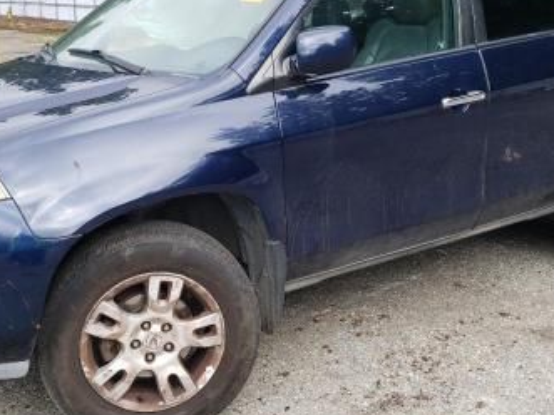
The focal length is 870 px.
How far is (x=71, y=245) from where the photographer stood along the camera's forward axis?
2778 mm

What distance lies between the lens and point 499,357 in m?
3.65

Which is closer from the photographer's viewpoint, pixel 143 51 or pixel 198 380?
pixel 198 380

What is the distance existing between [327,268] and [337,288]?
935mm

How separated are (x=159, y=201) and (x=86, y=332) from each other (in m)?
0.49

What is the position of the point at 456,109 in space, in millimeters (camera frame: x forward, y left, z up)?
(3719, -762, 417)

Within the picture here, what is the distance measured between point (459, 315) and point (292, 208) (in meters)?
1.21

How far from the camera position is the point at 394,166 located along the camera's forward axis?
356 centimetres

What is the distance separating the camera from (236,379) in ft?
10.4

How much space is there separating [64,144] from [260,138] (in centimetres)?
72

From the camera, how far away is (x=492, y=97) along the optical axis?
12.6ft

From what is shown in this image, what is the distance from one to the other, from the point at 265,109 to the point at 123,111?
0.53 meters

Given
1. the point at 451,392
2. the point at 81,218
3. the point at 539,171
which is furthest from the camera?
the point at 539,171

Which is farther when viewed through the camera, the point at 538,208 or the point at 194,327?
the point at 538,208

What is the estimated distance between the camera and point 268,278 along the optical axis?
3.31 metres

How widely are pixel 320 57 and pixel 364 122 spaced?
38cm

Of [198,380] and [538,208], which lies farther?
[538,208]

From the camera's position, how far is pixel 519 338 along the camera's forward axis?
3.82m

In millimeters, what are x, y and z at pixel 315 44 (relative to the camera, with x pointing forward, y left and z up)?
(3165, -140, 595)

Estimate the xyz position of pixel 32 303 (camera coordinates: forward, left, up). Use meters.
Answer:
(2.78, 0.78, -0.31)

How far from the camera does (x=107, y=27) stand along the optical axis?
4089 mm

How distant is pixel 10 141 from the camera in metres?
2.82

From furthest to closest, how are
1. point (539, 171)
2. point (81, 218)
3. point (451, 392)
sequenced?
point (539, 171), point (451, 392), point (81, 218)
